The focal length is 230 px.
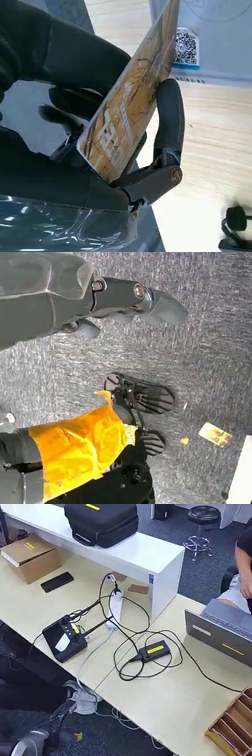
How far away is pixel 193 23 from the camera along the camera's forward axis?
147 mm

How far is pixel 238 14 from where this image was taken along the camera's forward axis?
12.7 centimetres

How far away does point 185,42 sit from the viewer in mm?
157

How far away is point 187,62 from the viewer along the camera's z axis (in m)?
0.165

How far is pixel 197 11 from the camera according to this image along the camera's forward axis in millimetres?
140

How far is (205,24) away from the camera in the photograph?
142 mm

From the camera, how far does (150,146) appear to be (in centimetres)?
26.0

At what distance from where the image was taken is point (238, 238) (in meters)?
0.250
